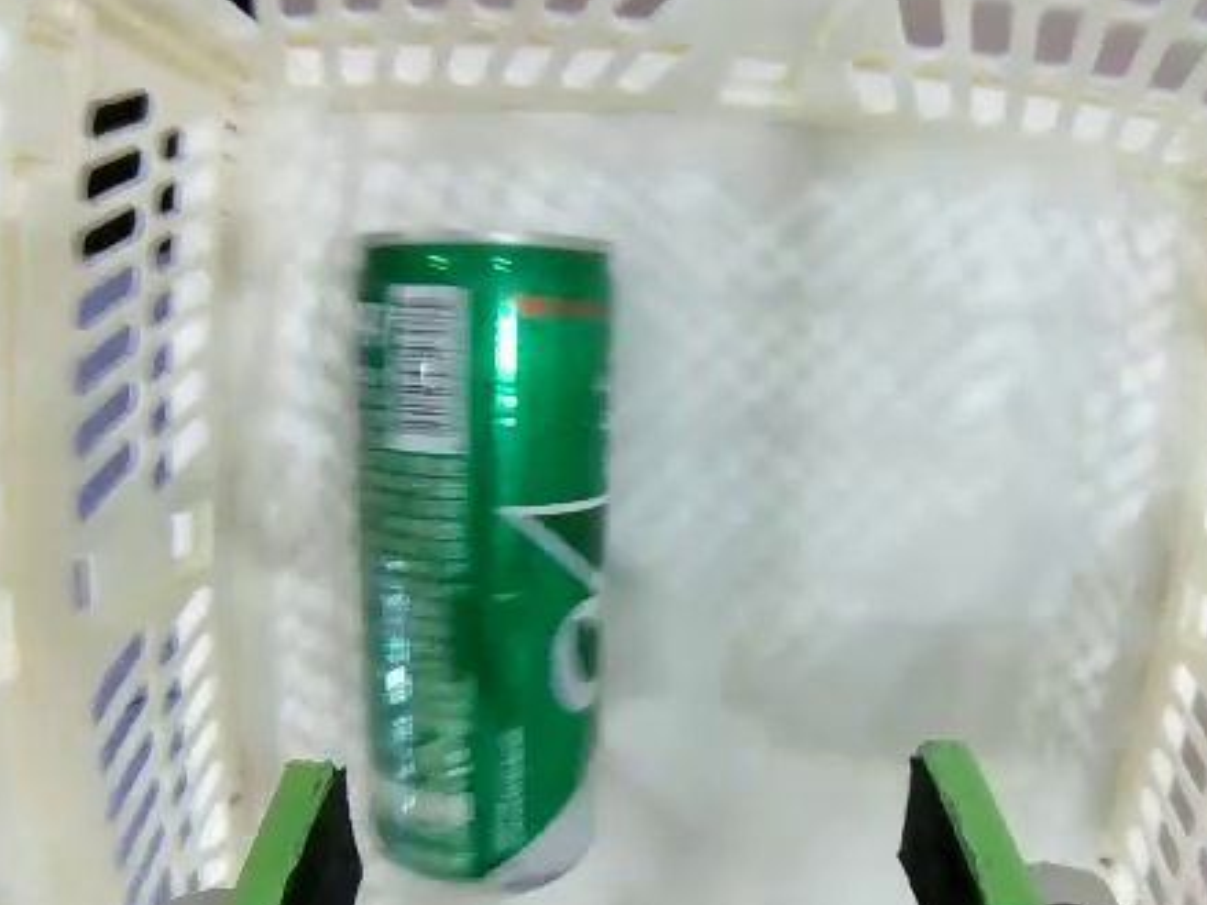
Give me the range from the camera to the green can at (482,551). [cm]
The camera is 17.4 cm from the green can at (482,551).

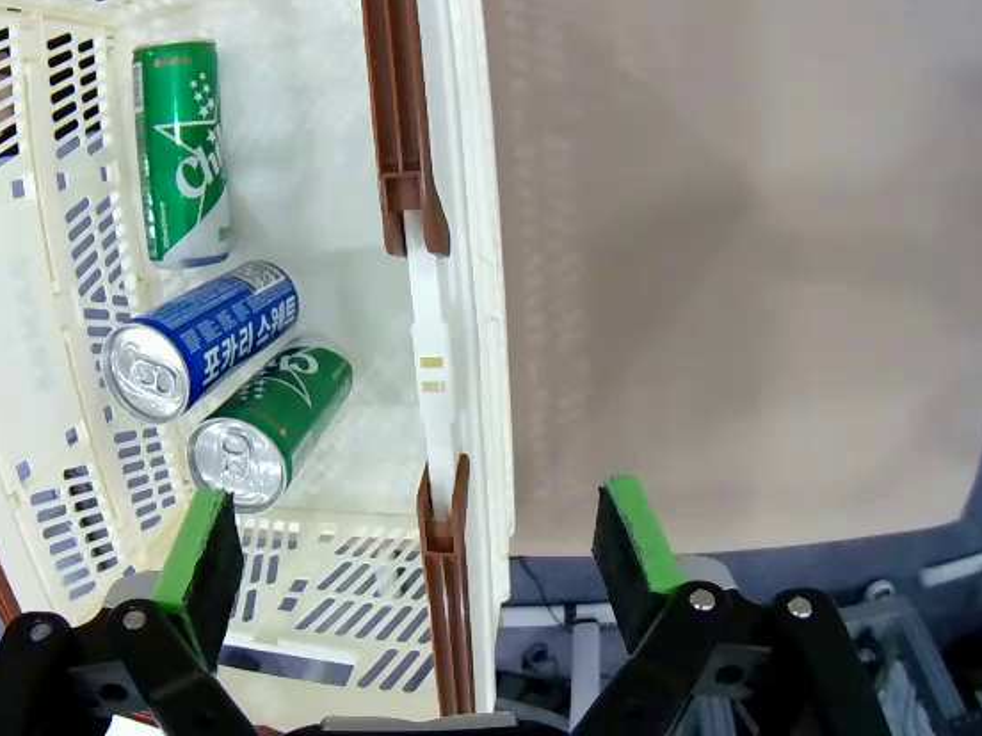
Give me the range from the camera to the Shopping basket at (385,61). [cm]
The camera is 15.4 cm from the Shopping basket at (385,61).

